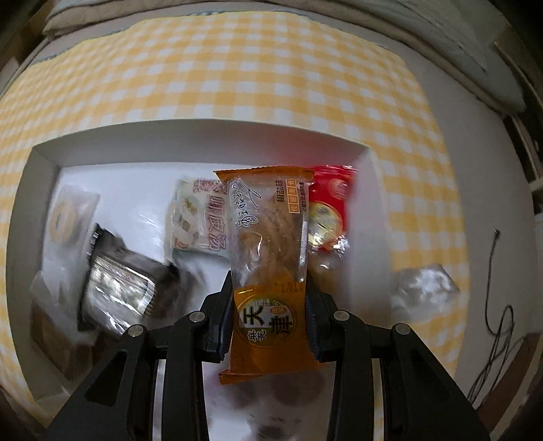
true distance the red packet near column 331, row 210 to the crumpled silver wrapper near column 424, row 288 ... 9.2 centimeters.
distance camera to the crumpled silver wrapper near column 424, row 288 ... 11.4 centimeters.
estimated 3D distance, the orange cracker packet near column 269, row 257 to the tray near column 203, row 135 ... 8.3 centimeters.
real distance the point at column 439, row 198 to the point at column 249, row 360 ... 19.5 centimeters.
